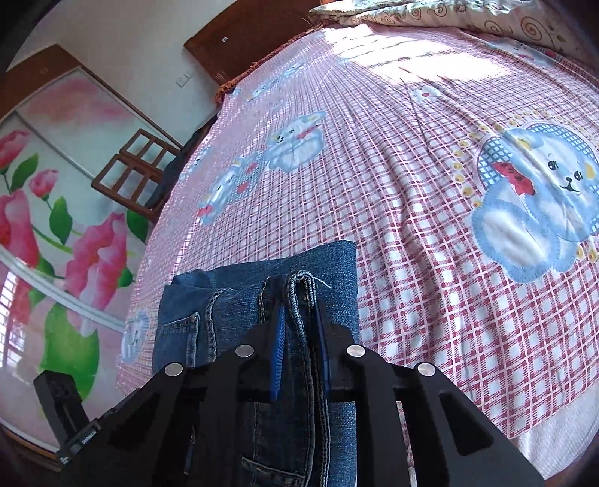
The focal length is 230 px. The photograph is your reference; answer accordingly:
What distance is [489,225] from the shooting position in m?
0.12

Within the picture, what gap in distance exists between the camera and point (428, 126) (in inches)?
7.39

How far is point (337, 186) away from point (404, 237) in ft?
0.30

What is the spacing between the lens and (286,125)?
15.12 inches

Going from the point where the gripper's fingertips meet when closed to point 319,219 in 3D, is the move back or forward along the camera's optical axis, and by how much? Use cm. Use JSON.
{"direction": "forward", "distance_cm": 8.2}

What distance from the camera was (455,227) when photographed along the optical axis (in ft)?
0.43

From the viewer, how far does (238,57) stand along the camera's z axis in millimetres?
1191

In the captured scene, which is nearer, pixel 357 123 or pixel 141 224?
pixel 357 123

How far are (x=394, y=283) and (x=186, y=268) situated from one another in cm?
30.5

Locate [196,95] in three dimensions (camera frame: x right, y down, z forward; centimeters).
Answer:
(-87.2, -130.3, 148.5)

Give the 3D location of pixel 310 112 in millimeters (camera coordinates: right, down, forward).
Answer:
(17, -245, 358)

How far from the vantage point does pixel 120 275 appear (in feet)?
3.63

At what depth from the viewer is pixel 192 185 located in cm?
56.8

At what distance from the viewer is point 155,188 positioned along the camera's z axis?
3.753 feet

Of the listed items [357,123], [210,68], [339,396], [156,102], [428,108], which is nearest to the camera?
[339,396]

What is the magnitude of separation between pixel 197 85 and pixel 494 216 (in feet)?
6.90

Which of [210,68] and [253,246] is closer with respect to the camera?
[253,246]

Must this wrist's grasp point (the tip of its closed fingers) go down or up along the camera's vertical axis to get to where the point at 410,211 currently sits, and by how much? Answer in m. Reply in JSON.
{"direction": "up", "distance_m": 0.066}

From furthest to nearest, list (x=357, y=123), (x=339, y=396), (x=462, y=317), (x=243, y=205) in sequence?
(x=243, y=205) > (x=357, y=123) > (x=462, y=317) > (x=339, y=396)

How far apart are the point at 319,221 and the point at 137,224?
1.61 meters

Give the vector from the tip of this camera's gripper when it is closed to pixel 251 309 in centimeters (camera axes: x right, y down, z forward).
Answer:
(-3.4, 0.3, 1.8)

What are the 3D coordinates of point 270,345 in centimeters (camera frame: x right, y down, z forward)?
(-1.1, 3.6, 8.2)

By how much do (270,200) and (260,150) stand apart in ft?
0.54

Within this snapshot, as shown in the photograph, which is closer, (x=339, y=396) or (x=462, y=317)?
(x=339, y=396)

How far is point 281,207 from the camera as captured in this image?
10.10 inches

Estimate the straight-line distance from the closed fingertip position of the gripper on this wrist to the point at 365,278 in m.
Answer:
0.06

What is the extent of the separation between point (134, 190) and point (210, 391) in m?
1.53
